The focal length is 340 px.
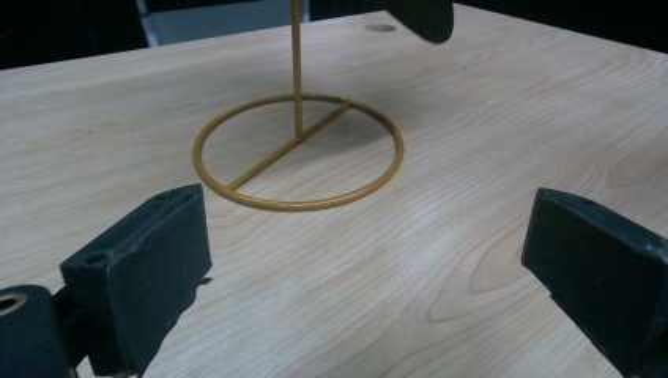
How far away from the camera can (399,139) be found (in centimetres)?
26.7

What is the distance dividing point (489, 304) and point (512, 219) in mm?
67

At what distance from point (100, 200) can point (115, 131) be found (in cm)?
9.2

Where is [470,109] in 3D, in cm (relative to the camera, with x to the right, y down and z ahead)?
(12.8, -7.5, 32.1)

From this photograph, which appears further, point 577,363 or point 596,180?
point 596,180

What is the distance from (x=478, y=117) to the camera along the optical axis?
30.8cm

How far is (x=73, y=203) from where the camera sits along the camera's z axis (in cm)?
21.3

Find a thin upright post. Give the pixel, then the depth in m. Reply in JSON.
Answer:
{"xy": [296, 77], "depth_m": 0.236}

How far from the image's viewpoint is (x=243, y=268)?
17.6 cm

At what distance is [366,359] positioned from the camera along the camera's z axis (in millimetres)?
141

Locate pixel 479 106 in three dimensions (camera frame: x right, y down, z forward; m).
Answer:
(0.139, -0.079, 0.325)

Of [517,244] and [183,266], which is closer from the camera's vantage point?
[183,266]

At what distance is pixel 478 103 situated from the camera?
331mm

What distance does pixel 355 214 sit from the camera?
207 mm

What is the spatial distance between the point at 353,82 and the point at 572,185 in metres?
0.225

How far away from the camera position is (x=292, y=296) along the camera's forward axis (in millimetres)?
164

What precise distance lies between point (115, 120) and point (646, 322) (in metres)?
0.352

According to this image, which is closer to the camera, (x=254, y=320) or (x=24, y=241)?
(x=254, y=320)
